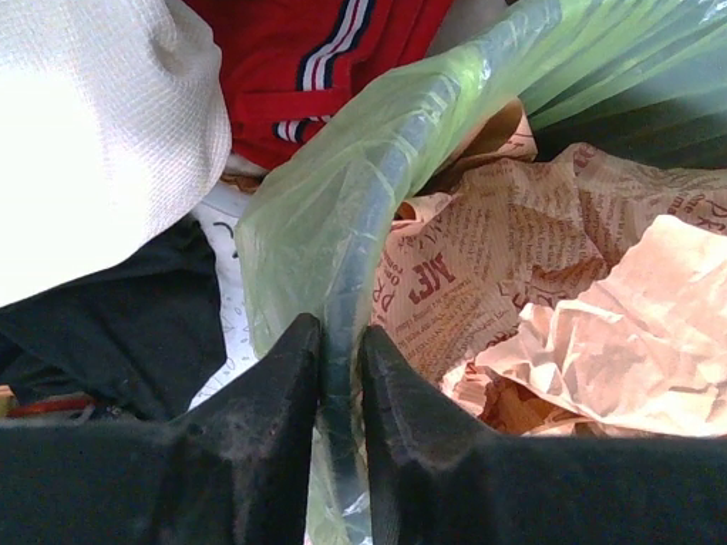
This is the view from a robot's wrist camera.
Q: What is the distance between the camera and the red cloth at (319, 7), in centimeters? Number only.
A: 31.0
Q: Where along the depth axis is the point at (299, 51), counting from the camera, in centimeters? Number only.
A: 30.8
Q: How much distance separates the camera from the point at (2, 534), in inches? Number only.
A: 1.2
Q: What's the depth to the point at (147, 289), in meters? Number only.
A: 0.326
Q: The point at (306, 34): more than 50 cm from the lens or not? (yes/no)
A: no
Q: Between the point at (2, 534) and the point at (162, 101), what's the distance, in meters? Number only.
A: 0.223
